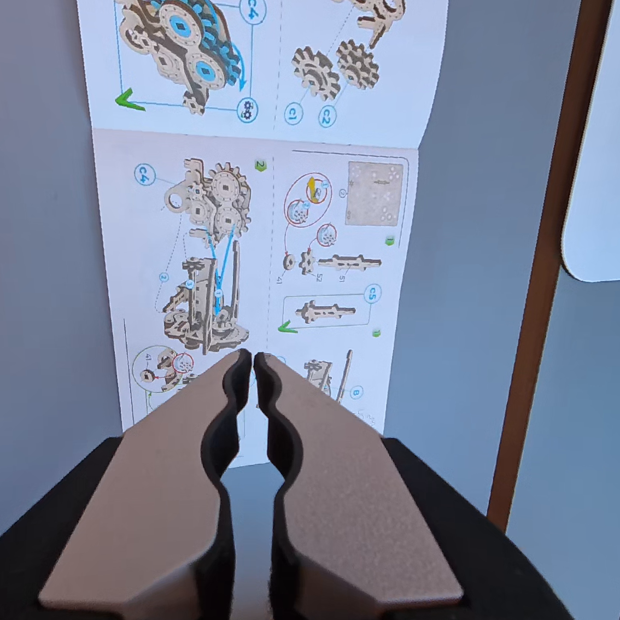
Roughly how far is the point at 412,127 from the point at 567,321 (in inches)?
6.13

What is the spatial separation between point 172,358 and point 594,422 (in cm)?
29.2

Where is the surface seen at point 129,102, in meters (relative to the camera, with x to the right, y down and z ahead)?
(-0.070, -0.075, 0.176)

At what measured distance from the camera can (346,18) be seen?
0.202m

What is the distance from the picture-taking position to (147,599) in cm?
5.5

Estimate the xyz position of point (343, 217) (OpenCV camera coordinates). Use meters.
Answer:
(0.013, -0.039, 0.218)

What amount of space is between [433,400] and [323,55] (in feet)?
0.586

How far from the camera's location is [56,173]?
169 millimetres

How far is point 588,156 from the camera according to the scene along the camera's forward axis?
0.865 ft

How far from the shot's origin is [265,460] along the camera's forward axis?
0.226 meters

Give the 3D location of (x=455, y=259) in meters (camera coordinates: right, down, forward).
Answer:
(0.073, -0.022, 0.249)

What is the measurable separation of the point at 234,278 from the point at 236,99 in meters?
0.069

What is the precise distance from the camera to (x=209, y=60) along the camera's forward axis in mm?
184

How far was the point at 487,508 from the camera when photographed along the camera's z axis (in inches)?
11.84

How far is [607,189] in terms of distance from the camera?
0.274m

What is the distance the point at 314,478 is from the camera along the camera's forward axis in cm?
8.1
